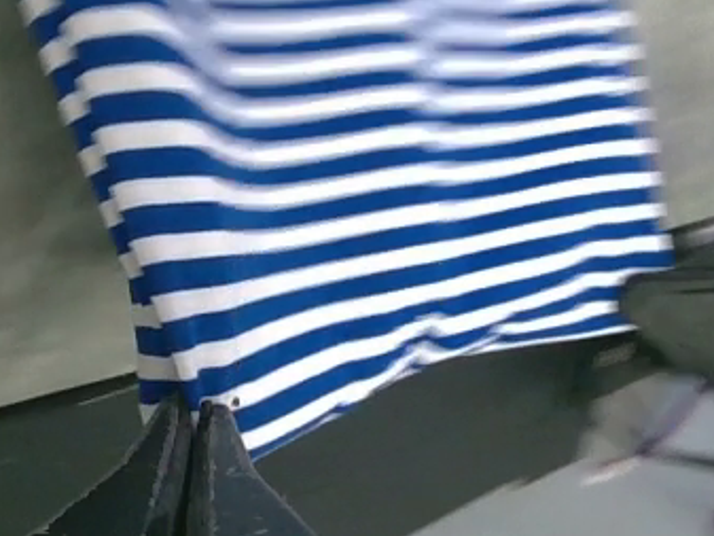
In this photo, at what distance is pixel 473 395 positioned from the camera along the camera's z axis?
38.4cm

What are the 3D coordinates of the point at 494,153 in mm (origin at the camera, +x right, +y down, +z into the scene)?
(41, -34, 262)

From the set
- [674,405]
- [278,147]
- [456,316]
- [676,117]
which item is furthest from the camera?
[674,405]

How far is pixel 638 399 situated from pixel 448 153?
1.097 feet

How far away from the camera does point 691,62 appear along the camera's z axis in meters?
0.43

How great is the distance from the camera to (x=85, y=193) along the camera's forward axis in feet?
0.68

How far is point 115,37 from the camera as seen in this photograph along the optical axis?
0.559 ft

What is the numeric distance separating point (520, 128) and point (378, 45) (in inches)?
2.21

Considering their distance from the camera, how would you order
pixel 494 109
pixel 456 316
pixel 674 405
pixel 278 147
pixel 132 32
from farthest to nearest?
pixel 674 405 > pixel 494 109 > pixel 456 316 > pixel 278 147 > pixel 132 32

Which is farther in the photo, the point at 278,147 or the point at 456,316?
the point at 456,316

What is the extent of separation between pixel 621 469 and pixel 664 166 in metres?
0.21

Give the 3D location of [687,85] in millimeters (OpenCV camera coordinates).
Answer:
(158, -88, 435)

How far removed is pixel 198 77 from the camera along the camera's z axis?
19.7 centimetres

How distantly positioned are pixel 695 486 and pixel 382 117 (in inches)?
22.02

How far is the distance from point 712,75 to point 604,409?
18.9 centimetres

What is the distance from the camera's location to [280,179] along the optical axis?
0.21m

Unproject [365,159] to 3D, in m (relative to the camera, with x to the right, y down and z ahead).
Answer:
(0.002, -0.030, 0.234)

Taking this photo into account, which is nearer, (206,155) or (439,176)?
(206,155)

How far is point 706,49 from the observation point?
43.6 centimetres

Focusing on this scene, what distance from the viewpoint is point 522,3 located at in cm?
27.9

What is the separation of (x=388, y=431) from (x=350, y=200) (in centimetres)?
14.4

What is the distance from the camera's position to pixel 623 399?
51.4 centimetres

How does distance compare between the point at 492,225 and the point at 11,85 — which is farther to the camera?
the point at 492,225
